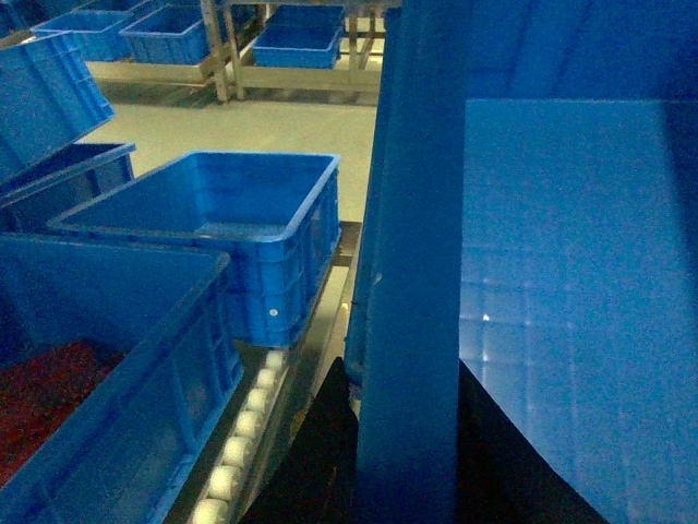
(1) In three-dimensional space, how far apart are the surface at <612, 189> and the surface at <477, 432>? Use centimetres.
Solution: 23.2 cm
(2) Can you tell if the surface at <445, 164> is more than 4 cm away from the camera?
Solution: Yes
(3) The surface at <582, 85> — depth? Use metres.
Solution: 0.266 m
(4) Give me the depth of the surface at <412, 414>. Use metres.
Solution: 0.070 m
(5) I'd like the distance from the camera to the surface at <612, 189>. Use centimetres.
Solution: 25.2 cm
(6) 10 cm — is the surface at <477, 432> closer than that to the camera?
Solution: Yes
